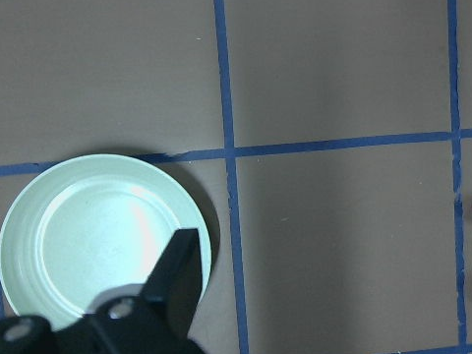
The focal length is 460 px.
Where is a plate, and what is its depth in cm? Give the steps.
Position in the image: (88, 229)
Endpoints: (78, 157), (112, 287)
Span in the image = sqrt((112 - 78)**2 + (287 - 157)**2) = 134 px
Real span ~ 13.7 cm
Distance from the camera = focal length * real span / span in the image = 460 * 13.7 / 134 = 47.0 cm
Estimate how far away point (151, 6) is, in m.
0.452
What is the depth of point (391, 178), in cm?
48.6
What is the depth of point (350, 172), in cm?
48.2
